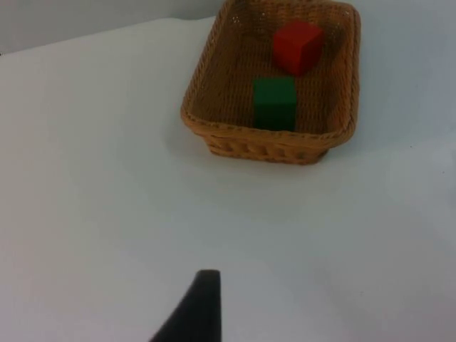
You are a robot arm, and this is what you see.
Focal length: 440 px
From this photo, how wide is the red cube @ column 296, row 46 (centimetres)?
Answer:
around 7.0 cm
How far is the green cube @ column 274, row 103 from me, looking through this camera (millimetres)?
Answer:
around 495 mm
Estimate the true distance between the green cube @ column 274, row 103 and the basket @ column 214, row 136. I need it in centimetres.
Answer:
around 8.0 cm
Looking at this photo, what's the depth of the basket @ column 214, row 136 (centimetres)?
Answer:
around 47.6 cm
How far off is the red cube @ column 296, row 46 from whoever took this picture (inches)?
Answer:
around 22.6 in
